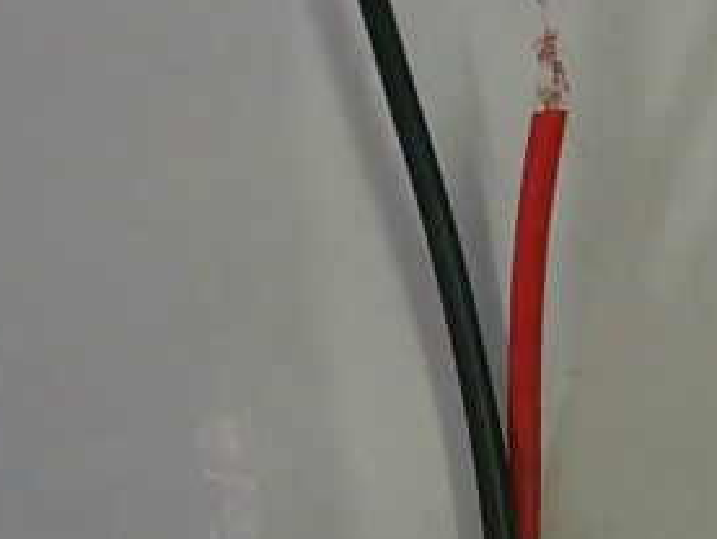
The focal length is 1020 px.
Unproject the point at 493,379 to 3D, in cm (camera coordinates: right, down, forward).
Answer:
(1.4, 1.1, 10.2)

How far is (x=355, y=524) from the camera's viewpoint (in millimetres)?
103

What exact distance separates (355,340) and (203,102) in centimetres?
3.3

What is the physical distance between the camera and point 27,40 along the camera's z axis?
0.127 m

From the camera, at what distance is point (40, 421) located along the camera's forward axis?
0.378ft

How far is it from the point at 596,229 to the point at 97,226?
0.056 metres

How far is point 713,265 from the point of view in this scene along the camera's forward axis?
0.323 ft

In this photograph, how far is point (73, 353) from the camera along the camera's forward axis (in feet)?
0.381

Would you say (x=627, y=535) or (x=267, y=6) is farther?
(x=267, y=6)

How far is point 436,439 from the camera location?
0.336 feet

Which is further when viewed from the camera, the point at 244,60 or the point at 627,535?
the point at 244,60

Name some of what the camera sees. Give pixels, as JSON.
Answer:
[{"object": "black wire", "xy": [428, 231]}, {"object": "red wire", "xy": [529, 335]}]

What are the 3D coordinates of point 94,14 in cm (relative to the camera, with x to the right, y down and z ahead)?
(-3.1, -3.0, 12.6)

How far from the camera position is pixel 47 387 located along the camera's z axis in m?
0.116

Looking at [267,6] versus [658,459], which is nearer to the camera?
[658,459]

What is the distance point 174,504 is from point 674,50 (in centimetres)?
7.1

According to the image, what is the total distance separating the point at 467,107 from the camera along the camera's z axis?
110mm
